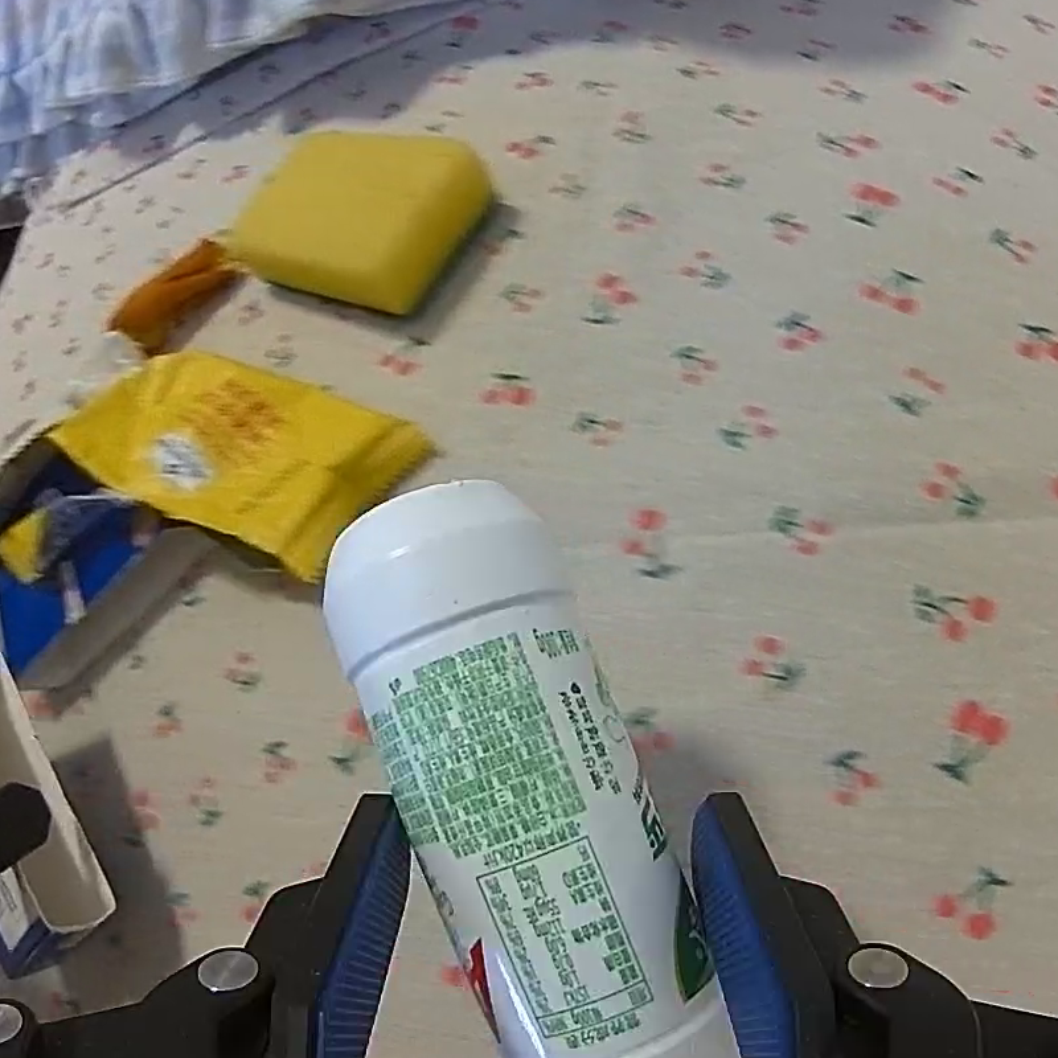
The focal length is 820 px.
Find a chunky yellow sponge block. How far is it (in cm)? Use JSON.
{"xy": [360, 218], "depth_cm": 23.5}
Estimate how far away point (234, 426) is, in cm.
23.4
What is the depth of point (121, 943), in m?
0.216
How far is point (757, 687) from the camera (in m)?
0.180
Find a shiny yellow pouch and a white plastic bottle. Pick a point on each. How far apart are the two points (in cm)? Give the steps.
Shiny yellow pouch: at (257, 458), depth: about 23.1 cm
White plastic bottle: at (529, 815), depth: about 10.1 cm
Offset in the image plane: about 11.2 cm
Depth offset = 23.1 - 10.1 = 13.0 cm
Distance = sqrt(offset in the image plane^2 + depth offset^2) = sqrt(11.2^2 + 13.0^2) = 17.2 cm
